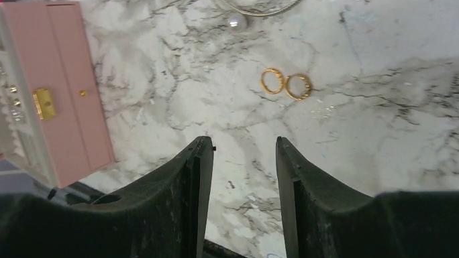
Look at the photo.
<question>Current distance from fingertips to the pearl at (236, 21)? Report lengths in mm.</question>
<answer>114 millimetres</answer>
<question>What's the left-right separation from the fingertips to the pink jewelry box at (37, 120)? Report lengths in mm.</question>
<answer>251 millimetres left</answer>
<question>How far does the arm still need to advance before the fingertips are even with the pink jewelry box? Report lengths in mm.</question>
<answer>126 millimetres</answer>
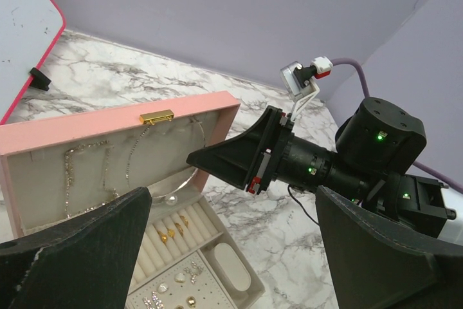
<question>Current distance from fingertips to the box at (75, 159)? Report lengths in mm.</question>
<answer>166 millimetres</answer>
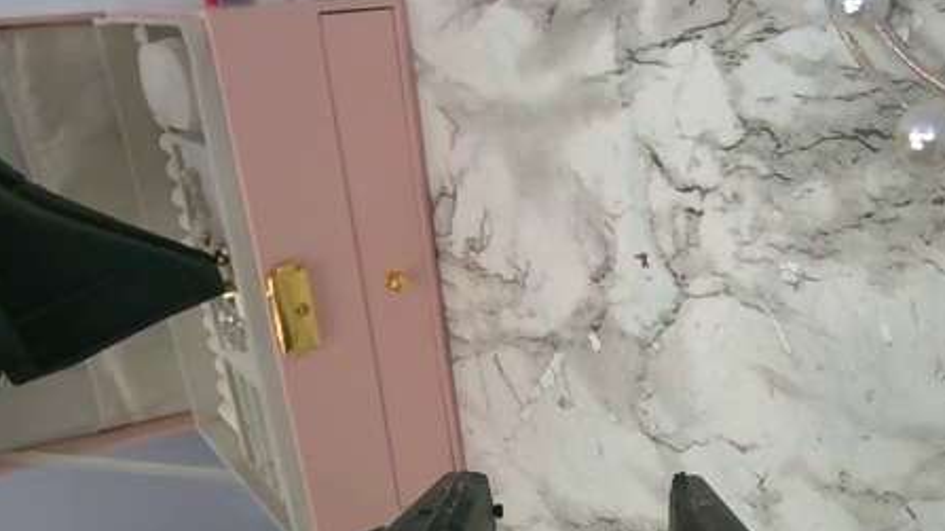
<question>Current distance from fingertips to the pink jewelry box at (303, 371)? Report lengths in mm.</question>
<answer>265 millimetres</answer>
